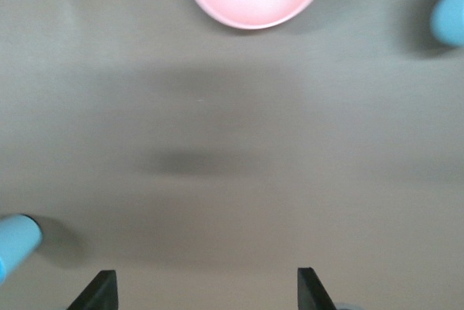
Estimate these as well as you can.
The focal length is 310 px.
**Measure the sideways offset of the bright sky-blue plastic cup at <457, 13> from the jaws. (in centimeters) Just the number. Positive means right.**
+21.6

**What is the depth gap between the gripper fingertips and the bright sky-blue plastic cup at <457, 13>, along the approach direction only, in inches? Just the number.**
5.0

